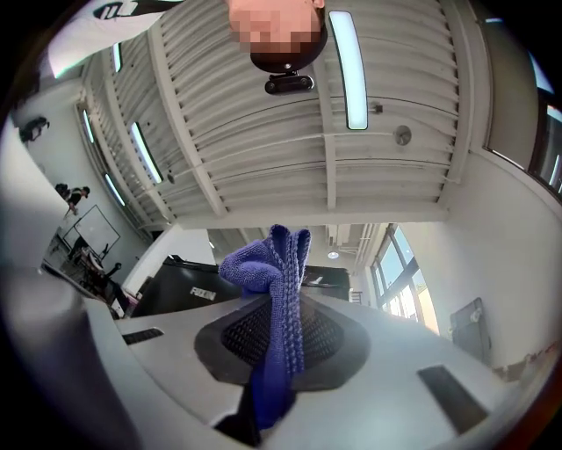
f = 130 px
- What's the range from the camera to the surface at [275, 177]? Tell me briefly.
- 1.85 meters.
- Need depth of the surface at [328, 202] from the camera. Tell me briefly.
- I'd say 1.93 meters.
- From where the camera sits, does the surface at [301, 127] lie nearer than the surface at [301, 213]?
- Yep
